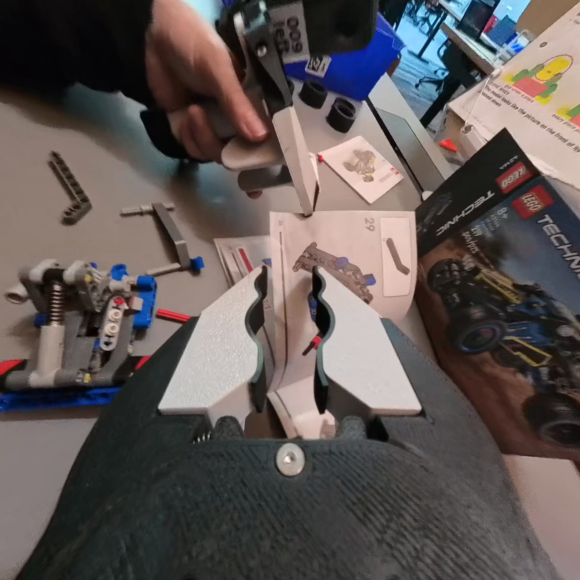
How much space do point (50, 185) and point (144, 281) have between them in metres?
0.120

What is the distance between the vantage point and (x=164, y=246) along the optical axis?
19.5 centimetres

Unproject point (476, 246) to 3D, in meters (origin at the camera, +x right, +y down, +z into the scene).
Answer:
(0.173, -0.040, 0.225)

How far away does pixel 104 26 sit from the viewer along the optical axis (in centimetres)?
16.9

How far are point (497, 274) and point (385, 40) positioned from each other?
0.459 metres

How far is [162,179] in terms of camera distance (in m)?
0.225

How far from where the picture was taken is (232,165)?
16.8 cm

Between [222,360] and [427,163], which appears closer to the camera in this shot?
[222,360]

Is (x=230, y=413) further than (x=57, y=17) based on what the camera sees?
No

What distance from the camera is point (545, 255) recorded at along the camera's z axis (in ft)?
0.594

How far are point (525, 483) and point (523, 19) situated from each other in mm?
2212

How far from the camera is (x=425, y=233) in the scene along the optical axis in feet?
0.925

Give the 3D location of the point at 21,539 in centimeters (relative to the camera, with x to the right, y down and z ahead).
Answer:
(-11.8, 10.9, 10.7)

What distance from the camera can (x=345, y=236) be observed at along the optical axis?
0.551 ft

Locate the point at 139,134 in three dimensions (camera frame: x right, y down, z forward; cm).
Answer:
(-14.8, -15.2, 23.8)

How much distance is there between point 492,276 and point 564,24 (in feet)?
1.114

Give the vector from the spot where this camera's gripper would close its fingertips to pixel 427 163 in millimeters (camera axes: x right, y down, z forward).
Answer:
(281, -244, 343)

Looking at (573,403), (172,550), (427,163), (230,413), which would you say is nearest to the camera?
(172,550)

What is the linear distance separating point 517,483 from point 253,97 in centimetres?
38.8

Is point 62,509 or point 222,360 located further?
point 222,360

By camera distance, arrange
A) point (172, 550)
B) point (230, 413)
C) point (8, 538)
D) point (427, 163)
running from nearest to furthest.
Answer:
point (172, 550)
point (230, 413)
point (8, 538)
point (427, 163)

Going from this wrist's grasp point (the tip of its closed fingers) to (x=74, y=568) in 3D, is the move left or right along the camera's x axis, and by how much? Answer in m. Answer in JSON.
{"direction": "left", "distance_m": 0.033}

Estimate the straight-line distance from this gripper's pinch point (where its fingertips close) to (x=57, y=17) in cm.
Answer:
23.4

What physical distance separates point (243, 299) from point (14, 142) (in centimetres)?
24.0

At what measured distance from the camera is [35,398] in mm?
116

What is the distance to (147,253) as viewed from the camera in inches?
7.38

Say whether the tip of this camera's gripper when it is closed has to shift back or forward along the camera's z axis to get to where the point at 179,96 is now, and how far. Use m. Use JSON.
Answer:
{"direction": "forward", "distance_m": 0.036}
